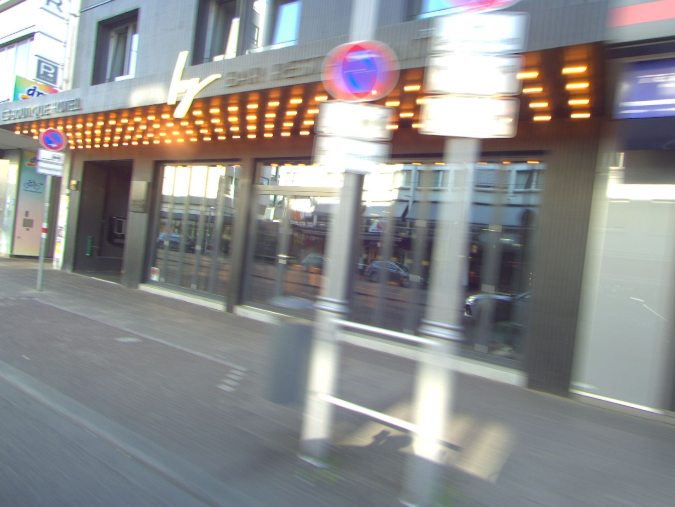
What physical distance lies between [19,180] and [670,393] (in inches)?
690

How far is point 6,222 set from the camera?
14427 mm

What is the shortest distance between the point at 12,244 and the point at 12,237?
311 millimetres

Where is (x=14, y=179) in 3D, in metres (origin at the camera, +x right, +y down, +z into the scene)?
(-10.48, -2.29, 14.20)

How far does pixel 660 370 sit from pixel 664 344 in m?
0.28

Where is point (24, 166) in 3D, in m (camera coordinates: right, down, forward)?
(-9.92, -2.64, 13.86)

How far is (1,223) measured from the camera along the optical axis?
47.3 feet

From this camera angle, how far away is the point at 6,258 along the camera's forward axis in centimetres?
1424

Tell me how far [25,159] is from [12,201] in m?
1.48

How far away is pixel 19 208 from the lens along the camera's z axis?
13.7 m

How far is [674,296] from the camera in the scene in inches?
177

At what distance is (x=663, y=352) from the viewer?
4534 mm

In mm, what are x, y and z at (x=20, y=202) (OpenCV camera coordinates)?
(-10095, -1553, 13902)

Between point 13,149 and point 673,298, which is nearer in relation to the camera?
point 673,298

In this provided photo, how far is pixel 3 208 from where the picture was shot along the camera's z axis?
14.4 metres

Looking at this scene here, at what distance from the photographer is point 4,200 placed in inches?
566

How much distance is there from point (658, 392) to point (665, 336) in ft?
1.99

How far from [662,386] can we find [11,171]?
1791cm

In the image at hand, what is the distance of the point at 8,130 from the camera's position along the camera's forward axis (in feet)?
36.7
